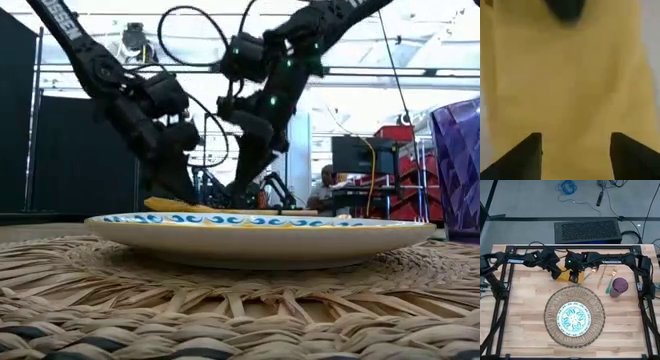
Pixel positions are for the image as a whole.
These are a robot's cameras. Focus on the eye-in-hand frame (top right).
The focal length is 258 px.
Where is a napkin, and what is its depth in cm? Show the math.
Position in the image: (566, 89)
Endpoints: (486, 106), (652, 83)
Size in the image = sqrt((652 - 486)^2 + (106 - 83)^2) = 168 px
True size: about 12.3 cm
Distance from the camera = focal length * true size / size in the image = 258 * 12.3 / 168 = 18.9 cm
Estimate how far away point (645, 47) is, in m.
0.194
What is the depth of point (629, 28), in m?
0.194
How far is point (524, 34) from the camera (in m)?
0.189
